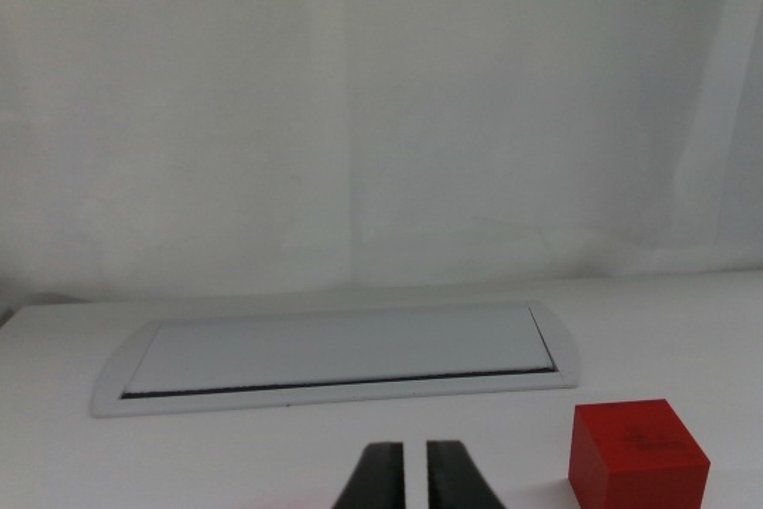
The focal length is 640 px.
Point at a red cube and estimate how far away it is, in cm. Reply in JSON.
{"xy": [640, 464], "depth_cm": 28.7}
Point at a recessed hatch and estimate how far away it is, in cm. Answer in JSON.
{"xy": [304, 358], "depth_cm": 46.7}
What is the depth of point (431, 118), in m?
0.50
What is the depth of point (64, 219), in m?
0.52
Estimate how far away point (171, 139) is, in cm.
49.5
